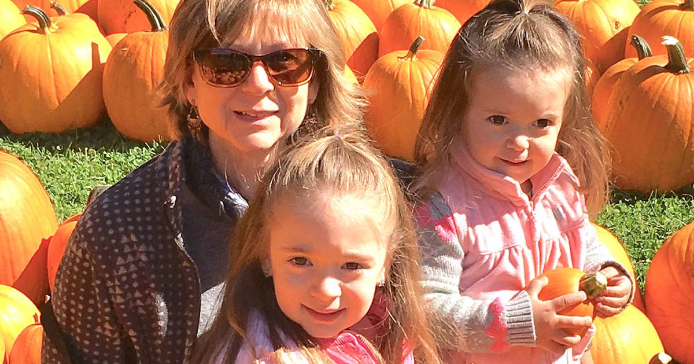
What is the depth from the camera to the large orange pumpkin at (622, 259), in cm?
422.3
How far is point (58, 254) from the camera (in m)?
4.496
